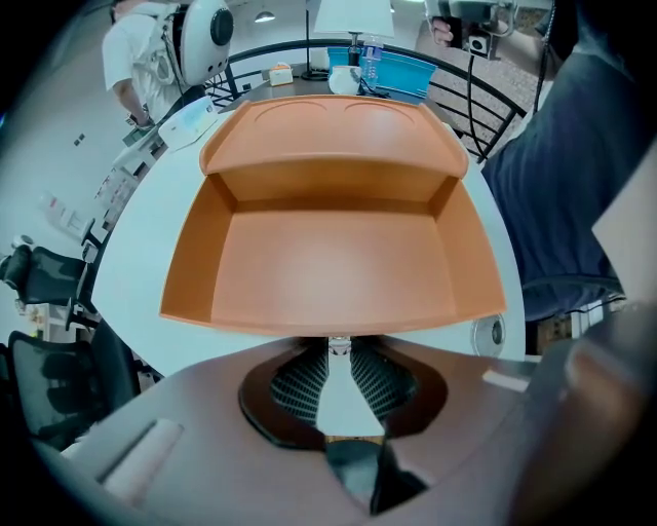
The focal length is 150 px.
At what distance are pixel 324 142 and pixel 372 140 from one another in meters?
0.048

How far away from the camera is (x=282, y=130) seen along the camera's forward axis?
13.8 centimetres

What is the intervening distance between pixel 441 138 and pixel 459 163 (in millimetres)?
43

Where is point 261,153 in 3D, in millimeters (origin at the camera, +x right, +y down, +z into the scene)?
(-69, -110, 130)

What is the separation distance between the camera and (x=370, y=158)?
12.5 cm

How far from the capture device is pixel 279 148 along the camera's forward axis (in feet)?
0.429

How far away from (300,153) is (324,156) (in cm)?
2.4

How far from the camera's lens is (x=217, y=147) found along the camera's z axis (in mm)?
134

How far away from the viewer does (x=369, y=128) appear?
13.6cm

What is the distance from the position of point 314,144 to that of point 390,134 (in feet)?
0.276

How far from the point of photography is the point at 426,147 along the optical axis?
0.417 feet

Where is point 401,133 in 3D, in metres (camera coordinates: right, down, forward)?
(0.080, -0.144, 0.134)

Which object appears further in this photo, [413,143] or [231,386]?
[413,143]

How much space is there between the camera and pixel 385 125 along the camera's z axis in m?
0.137

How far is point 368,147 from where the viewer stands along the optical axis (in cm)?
12.7

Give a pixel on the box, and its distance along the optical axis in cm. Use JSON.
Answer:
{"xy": [334, 134], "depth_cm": 13.4}

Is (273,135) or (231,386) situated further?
(273,135)

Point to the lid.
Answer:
(334,263)
